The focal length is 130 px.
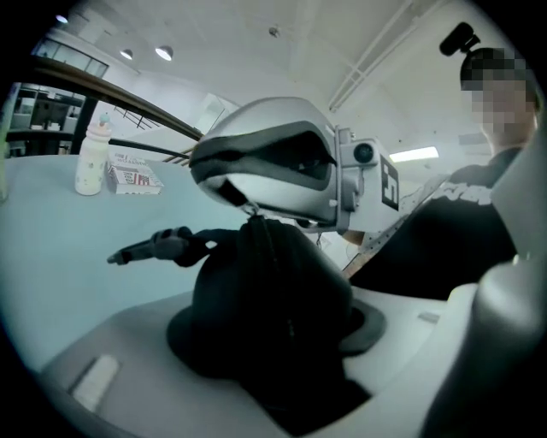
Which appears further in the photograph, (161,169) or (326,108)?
(326,108)

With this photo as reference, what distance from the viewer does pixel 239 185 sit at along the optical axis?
71 millimetres

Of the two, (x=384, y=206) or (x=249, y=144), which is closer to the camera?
(x=249, y=144)

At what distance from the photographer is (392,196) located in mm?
109

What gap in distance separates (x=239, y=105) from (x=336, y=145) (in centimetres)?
415.7

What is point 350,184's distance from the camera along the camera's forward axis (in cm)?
10.1

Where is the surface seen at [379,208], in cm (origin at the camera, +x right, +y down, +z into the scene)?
(9.4, -1.0, 10.0)

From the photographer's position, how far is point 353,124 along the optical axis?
2631 millimetres

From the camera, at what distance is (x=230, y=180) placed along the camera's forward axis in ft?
0.229

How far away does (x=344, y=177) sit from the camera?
4.03 inches

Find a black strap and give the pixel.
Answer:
(224,235)

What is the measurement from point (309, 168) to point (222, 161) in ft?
0.216

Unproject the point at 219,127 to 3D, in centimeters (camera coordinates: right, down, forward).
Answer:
(-3.8, -6.1, 7.0)

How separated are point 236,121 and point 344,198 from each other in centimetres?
10.4

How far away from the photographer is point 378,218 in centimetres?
10.2

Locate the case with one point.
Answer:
(264,299)

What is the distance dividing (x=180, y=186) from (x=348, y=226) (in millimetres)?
686

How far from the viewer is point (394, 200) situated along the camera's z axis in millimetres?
112
